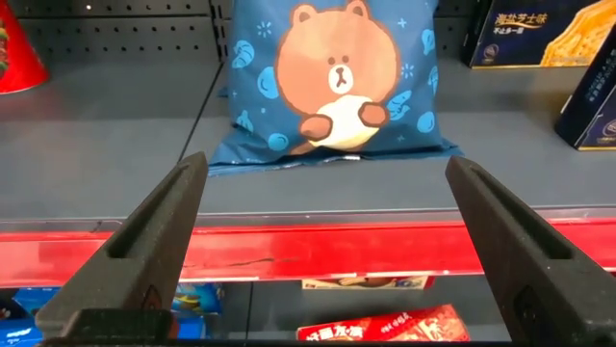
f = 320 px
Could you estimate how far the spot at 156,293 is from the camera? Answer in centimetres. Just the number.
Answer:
7.9
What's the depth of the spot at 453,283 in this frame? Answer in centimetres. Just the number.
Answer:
66.6
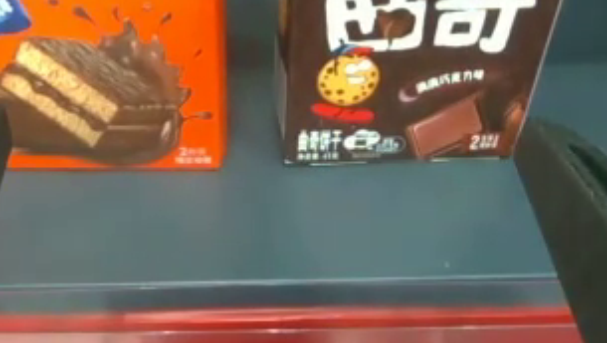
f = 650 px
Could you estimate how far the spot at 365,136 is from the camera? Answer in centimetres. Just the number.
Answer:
24.8
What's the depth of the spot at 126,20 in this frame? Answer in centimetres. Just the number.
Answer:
20.1
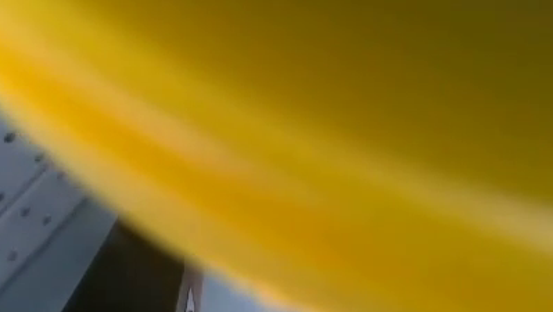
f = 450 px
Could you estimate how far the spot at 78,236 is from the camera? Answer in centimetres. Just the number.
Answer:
26.3
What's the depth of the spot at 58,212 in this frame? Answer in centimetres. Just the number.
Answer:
25.4
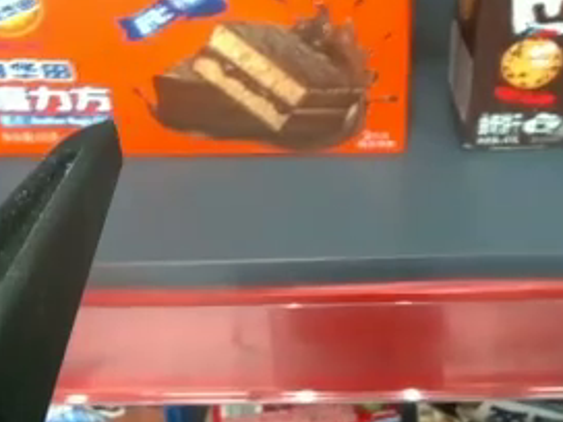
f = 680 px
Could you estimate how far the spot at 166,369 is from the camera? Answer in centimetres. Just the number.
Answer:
23.2
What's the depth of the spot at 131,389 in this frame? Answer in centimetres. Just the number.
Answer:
23.5
